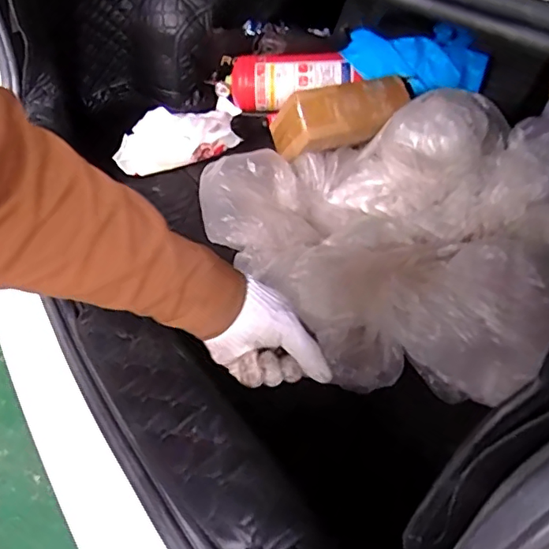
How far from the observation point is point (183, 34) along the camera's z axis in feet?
3.741

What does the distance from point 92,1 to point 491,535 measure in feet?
4.033

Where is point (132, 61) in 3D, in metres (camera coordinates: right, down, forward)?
(-0.336, -0.508, 1.218)

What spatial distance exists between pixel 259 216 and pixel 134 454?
429 mm

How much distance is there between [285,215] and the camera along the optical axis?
3.001ft

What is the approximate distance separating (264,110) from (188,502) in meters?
0.854

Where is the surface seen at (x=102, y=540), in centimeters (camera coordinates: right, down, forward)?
(-18.1, 27.4, 59.3)

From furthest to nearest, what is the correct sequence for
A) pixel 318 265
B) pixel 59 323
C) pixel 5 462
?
1. pixel 5 462
2. pixel 318 265
3. pixel 59 323

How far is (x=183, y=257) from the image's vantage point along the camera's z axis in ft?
1.639

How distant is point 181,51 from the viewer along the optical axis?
1.160 metres

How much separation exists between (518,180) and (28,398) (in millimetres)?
761

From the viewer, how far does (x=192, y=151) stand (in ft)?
3.536

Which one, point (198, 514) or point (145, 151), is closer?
point (198, 514)

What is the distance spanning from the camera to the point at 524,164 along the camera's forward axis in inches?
33.89

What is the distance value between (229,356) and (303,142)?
1.726ft

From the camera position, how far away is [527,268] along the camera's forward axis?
2.277ft

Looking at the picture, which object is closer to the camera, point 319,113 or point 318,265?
point 318,265

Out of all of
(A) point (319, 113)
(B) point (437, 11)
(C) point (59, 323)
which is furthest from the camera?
(A) point (319, 113)

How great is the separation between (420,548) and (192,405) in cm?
29.7

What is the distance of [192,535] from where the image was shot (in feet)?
1.800

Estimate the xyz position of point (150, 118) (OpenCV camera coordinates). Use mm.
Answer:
(-245, -308, 1026)

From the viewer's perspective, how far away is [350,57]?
1.148 metres

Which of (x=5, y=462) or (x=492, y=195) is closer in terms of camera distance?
(x=492, y=195)
